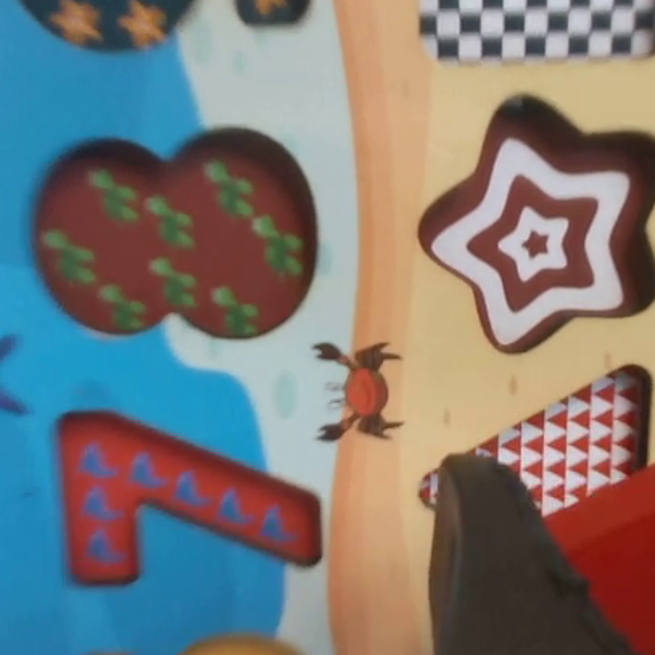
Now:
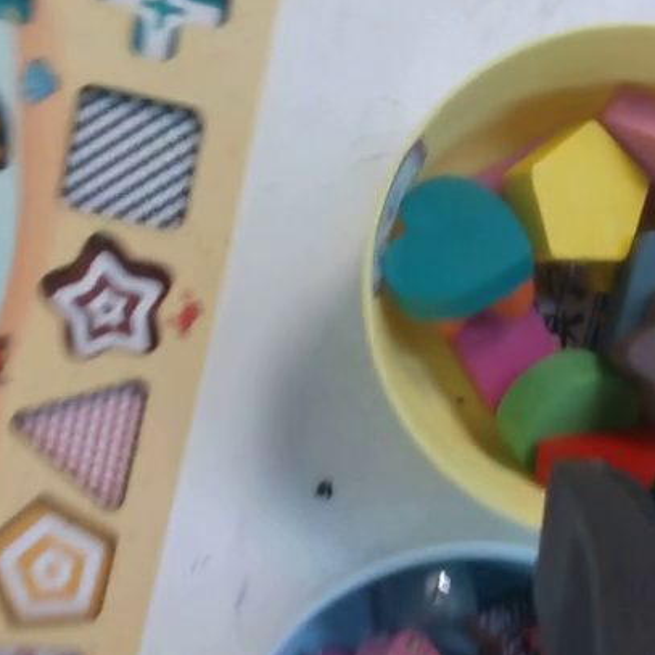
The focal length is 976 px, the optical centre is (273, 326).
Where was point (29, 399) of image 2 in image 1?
[446, 445]
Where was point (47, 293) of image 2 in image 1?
[426, 245]
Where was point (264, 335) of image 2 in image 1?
out of view
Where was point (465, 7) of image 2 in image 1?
out of view
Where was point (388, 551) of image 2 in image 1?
out of view
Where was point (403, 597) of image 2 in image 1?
out of view
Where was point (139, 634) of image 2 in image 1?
out of view
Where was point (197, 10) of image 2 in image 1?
out of view
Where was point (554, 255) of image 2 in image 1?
out of view
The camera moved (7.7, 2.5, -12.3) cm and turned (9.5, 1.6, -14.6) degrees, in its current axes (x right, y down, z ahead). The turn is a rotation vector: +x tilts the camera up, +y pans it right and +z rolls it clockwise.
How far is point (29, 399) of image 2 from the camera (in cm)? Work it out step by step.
Same point in image 1: (446, 445)
Lens distortion: small
Corrected for the turn = (446, 445) rotated by (-9.5, -1.6, 14.6) degrees = (367, 650)
Disparity in x = 367 − 29 = 338 px
Pixels from centre = 367 − 273 = 94 px
Depth = (focal length × move right − pixels from centre × move ahead) / disparity = (976 × 7.7 − 94 × (-12.3)) / 338 = (7515.2 − (-1156.2)) / 338 = 8671.4 / 338 = 25.7 cm
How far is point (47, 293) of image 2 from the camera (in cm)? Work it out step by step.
Same point in image 1: (426, 245)
Lens distortion: small
Corrected for the turn = (426, 245) rotated by (-9.5, -1.6, 14.6) degrees = (394, 443)
Disparity in x = 394 − 47 = 347 px
Pixels from centre = 394 − 273 = 121 px
Depth = (focal length × move right − pixels from centre × move ahead) / disparity = (976 × 7.7 − 121 × (-12.3)) / 347 = (7515.2 − (-1488.3)) / 347 = 9003.5 / 347 = 25.9 cm
